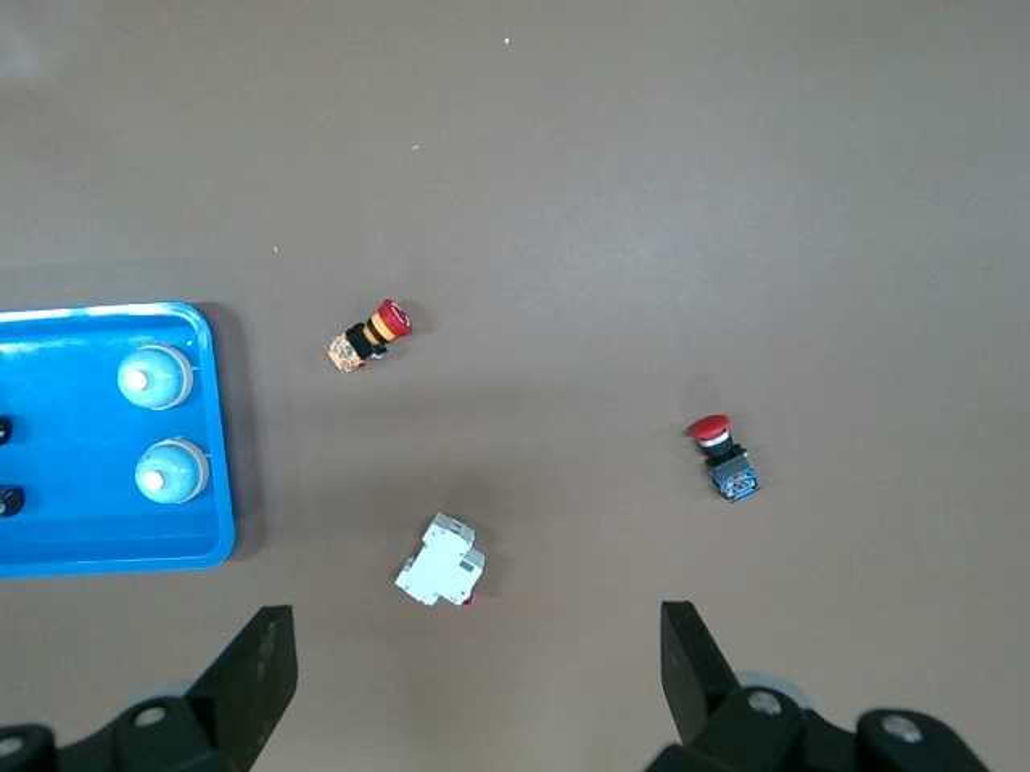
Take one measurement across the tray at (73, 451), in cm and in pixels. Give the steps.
Real span ≈ 26.2 cm
Edges: (105, 306), (118, 571)
Span in pixels = √((118 − 105)² + (571 − 306)²) = 265 px
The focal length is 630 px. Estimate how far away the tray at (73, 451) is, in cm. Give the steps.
Depth = focal length × real span ÷ span in pixels = 630 × 26.2 ÷ 265 = 62.3 cm
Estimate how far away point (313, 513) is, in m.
0.631
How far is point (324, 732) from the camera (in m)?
0.661
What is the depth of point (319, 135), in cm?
58.4
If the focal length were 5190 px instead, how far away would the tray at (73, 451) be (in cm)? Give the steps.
Depth = focal length × real span ÷ span in pixels = 5190 × 26.2 ÷ 265 = 513.1 cm
